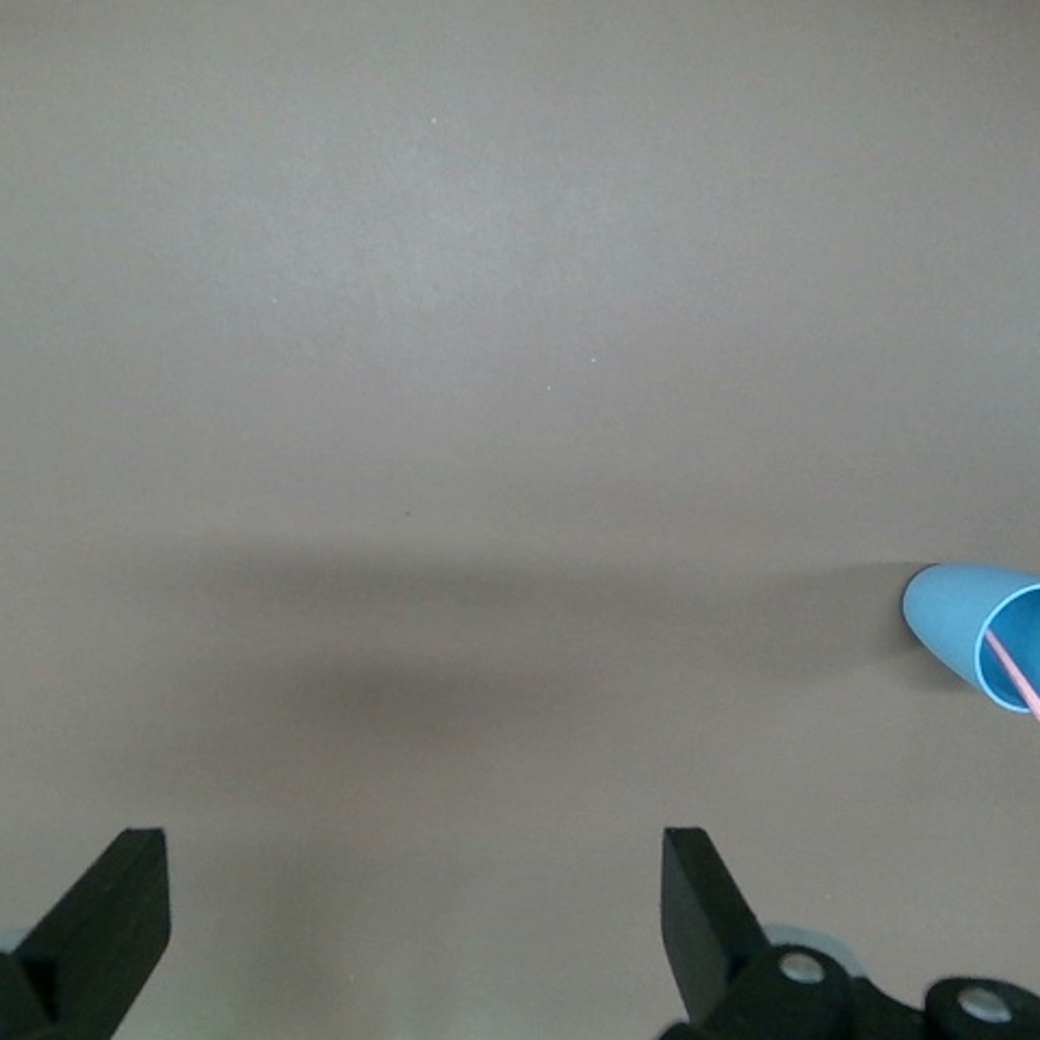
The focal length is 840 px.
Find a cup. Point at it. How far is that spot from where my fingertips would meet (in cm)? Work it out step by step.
Where the fingertips would meet: pixel (417, 846), depth ≈ 16.4 cm
Cup: pixel (1017, 638), depth ≈ 53.4 cm
Forward = object depth − fingertip depth = 53.4 − 16.4 = 37.0 cm
Right of the fingertips ≈ 36.1 cm
Down from the fingertips ≈ 0.7 cm
Distance = √(forward² + right² + down²) = √(37.0² + 36.1² + 0.7²) = 51.7 cm
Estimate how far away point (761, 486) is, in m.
0.552
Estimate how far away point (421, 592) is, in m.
0.559
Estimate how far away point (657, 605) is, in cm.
56.5
